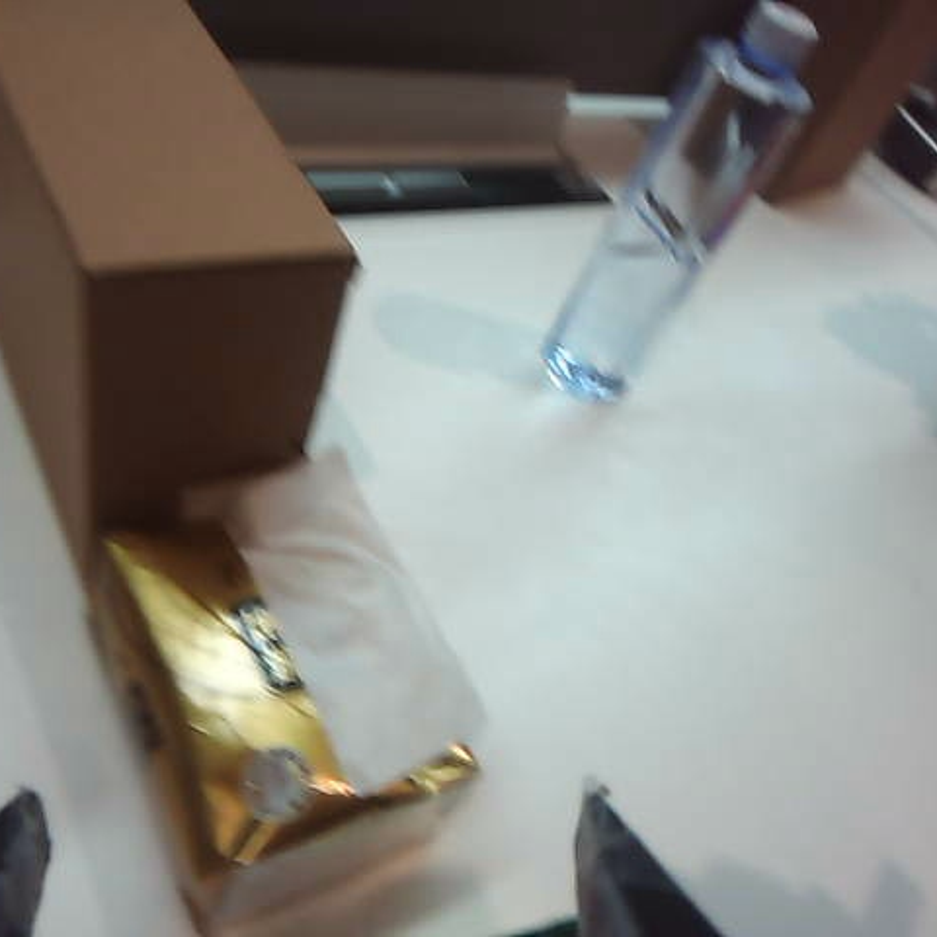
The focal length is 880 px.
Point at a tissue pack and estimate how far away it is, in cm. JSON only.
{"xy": [272, 824], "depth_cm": 27.8}
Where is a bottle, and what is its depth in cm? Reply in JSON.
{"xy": [740, 106], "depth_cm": 44.0}
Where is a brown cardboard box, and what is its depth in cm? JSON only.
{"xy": [159, 262], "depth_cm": 25.8}
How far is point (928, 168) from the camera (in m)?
1.03
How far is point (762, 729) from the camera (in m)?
0.44
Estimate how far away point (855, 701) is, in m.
0.47
